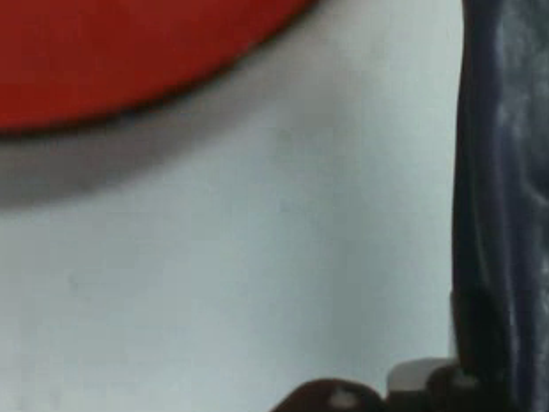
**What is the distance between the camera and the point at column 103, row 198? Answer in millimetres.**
It's 328 millimetres away.

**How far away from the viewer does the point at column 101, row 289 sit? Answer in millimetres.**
Approximately 322 millimetres.

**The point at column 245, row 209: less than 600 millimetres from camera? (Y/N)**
Y

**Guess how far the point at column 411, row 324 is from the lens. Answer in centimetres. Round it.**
Maybe 30 centimetres.

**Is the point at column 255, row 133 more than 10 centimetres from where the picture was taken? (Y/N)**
Y

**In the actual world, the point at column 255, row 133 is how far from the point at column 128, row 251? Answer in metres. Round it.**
That's roughly 0.05 metres.

